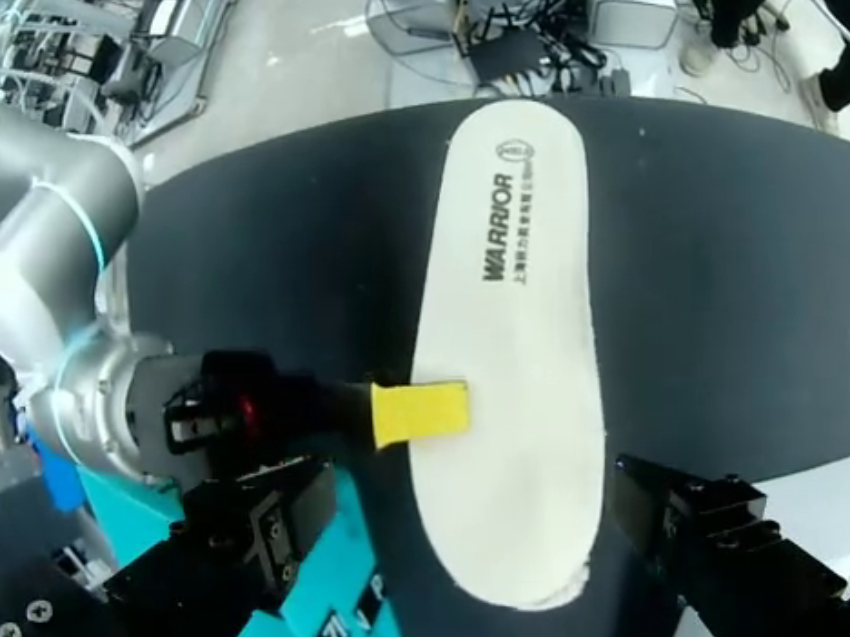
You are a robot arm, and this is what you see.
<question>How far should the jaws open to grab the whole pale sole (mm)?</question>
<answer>76 mm</answer>
